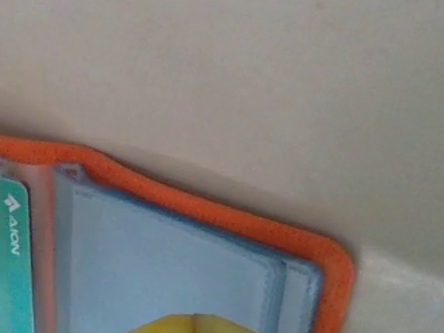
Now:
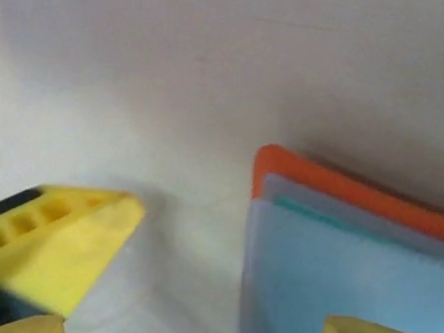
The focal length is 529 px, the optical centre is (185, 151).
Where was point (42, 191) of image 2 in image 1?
out of view
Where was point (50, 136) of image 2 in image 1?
out of view
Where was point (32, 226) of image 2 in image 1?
out of view
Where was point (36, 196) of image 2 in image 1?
out of view
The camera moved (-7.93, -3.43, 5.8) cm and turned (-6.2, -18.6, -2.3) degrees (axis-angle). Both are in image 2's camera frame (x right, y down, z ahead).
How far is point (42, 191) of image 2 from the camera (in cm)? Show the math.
In image 1: out of view, so can't triangulate
Estimated depth ≈ 20.1 cm
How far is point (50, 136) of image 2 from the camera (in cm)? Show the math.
In image 1: out of view, so can't triangulate
Estimated depth ≈ 29.2 cm
